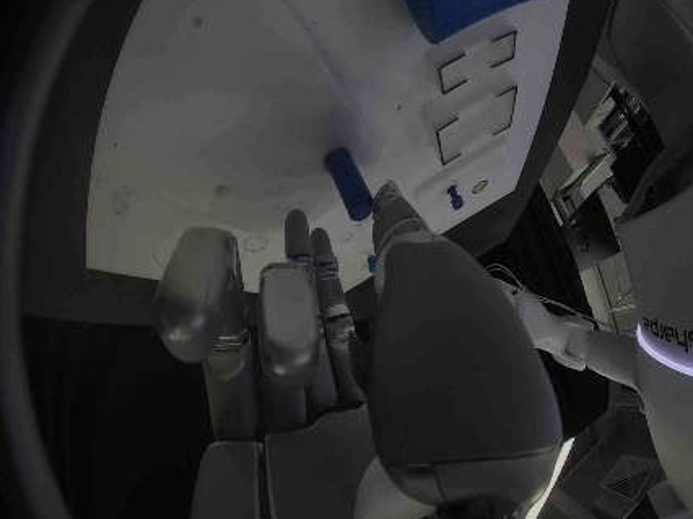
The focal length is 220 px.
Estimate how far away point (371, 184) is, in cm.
18.4
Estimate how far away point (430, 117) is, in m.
0.131
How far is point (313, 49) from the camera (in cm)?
7.2
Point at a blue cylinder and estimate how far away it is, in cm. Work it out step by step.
Position in the image: (353, 191)
Opposite edges: (334, 152), (366, 217)
Size in pixels = sqrt((366 - 334)**2 + (217 - 152)**2) = 72 px
Actual size ~ 3.9 cm
Depth = focal length * actual size / size in pixels = 220 * 3.9 / 72 = 11.9 cm
